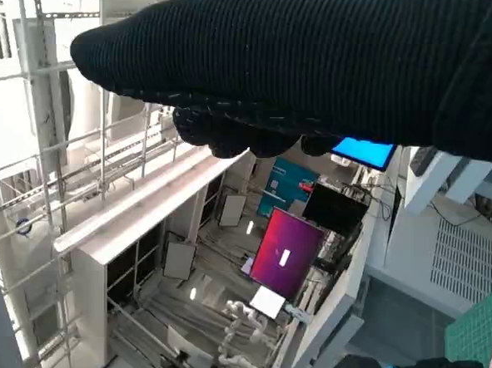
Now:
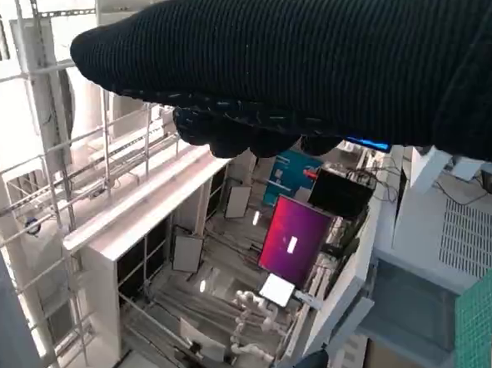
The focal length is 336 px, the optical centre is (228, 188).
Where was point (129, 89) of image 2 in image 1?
on the gripper
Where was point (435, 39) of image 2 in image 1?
on the gripper
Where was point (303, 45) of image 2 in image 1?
on the gripper
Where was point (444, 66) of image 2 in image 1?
on the gripper
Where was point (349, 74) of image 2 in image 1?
on the gripper
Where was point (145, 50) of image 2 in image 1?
on the gripper
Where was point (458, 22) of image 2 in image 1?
on the gripper
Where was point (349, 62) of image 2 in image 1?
on the gripper
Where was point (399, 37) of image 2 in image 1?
on the gripper
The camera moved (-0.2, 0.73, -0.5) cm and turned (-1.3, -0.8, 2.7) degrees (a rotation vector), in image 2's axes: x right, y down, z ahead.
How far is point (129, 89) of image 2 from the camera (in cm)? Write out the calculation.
Match in image 1: it moves with the camera, so can't triangulate
Estimated depth ≈ 7.7 cm
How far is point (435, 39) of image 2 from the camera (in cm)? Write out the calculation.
Match in image 1: it moves with the camera, so can't triangulate
Estimated depth ≈ 4.9 cm
